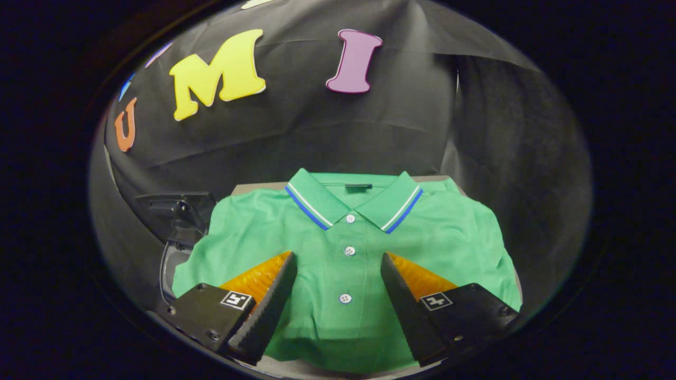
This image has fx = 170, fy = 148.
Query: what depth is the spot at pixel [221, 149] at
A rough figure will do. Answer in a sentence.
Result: The spot at pixel [221, 149] sits about 496 millimeters away.
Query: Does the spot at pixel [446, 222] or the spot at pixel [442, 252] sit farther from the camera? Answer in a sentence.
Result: That's the spot at pixel [446, 222].
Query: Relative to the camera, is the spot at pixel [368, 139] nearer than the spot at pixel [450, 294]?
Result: No
